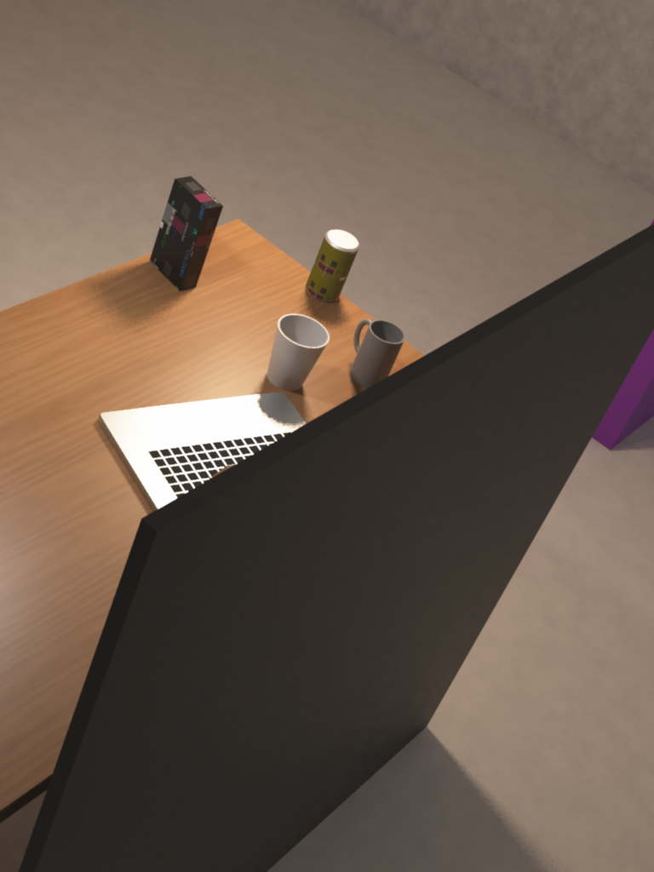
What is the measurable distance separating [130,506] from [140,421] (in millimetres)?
185

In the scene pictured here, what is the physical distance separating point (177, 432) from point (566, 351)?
62.9 cm

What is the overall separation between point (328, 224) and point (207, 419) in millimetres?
2204

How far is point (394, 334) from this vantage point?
268.2 centimetres

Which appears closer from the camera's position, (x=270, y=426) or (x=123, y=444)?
(x=123, y=444)

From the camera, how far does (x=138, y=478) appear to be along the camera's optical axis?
7.562 ft

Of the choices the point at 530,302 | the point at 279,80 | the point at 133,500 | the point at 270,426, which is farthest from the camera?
the point at 279,80

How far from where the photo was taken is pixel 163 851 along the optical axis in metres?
2.113

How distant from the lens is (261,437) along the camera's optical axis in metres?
2.471

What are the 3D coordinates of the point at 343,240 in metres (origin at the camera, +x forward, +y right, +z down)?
(2.799, 0.030, -0.354)

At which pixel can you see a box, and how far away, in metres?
(186, 232), 2.675 metres

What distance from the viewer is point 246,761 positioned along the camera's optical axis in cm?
217.1

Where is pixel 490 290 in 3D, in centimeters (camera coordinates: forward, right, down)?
(459.0, 48.8, -43.2)

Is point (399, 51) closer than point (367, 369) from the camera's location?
No

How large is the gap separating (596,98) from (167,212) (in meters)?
3.107

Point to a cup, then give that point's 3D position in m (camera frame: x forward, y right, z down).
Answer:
(295, 350), at (2.542, -0.051, -0.141)

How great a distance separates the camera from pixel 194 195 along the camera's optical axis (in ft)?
8.661

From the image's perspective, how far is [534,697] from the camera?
3340 millimetres

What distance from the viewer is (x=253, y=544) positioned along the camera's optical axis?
1.627 m
